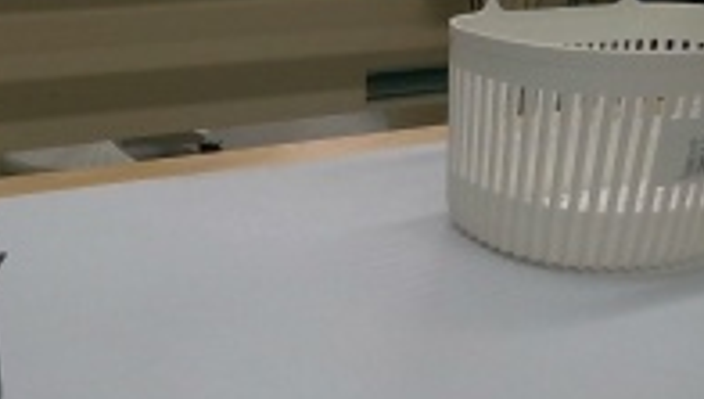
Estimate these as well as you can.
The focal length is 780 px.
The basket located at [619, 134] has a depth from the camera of 13.0 inches.
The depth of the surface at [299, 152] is 22.6 inches.
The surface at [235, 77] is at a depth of 60.4 inches.
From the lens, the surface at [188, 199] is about 16.9 inches away.
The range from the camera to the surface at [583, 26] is 16.7 inches.
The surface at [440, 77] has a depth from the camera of 67.6 inches.
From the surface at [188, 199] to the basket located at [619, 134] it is 8.9 inches.
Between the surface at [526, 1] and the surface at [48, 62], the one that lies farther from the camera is the surface at [526, 1].
